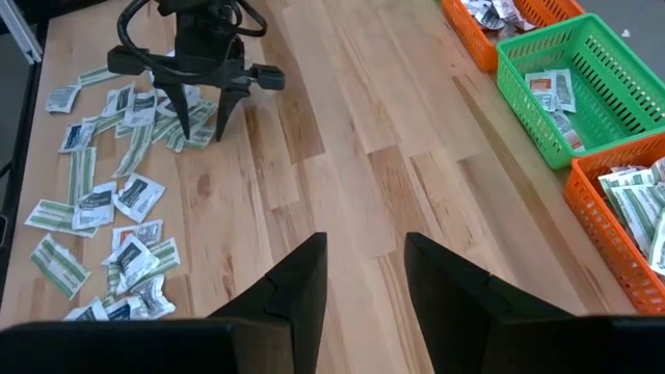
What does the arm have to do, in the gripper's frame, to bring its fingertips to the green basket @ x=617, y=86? 27.9 cm right, 3.1 cm up and 26.7 cm forward
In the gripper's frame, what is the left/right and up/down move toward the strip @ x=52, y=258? 34.5 cm left and 15.9 cm down
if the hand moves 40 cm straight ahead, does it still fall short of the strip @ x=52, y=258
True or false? false
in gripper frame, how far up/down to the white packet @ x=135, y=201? 10.3 cm down
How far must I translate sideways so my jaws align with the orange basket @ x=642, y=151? 27.1 cm right
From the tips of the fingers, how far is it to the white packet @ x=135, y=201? ~39.3 cm
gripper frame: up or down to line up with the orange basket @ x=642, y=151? down
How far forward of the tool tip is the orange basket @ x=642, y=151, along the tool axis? ~20.6 cm
